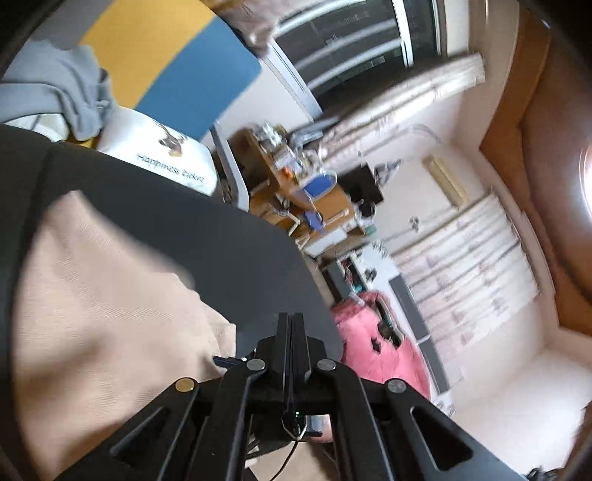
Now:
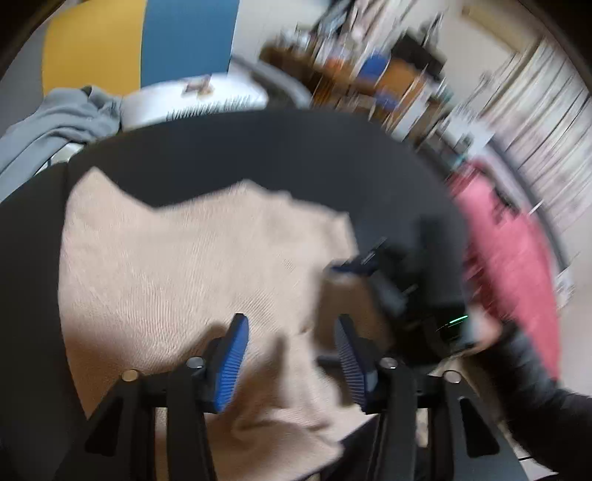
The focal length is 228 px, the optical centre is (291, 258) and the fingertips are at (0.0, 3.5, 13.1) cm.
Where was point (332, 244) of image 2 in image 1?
[220, 341]
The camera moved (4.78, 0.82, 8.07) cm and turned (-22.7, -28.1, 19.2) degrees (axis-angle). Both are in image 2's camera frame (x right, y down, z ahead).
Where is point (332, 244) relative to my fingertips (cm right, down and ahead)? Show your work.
Same point in image 1: (220, 341)
Lens distortion: too large to triangulate
Estimated depth ≈ 27.5 cm
Right of the camera = (x - centre x) · depth / focal length = (332 - 291) · 27.5 / 228 = 4.9 cm
Down from the camera = (y - centre y) · depth / focal length = (244 - 258) · 27.5 / 228 = -1.7 cm
Offset = (right, down, depth) - fingertips = (4.9, -1.7, 27.5) - (0.0, 3.5, 13.1) = (4.9, -5.2, 14.4) cm
Between the fingers? no
